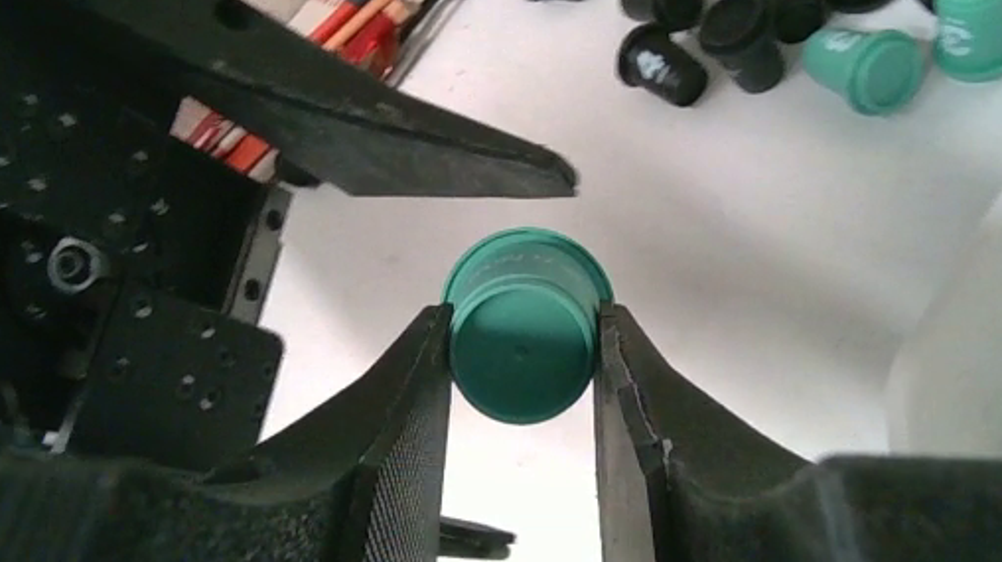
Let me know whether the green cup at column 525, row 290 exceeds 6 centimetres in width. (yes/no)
No
